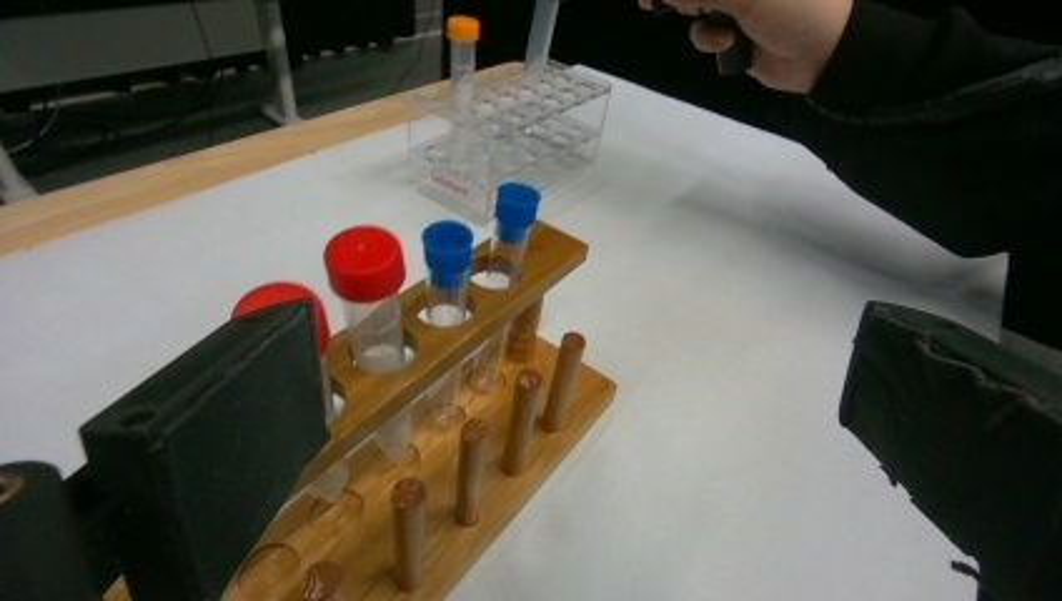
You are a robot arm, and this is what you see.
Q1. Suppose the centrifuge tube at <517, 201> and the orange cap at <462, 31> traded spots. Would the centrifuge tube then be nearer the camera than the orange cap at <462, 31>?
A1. no

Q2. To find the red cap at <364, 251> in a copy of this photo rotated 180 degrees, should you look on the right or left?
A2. right

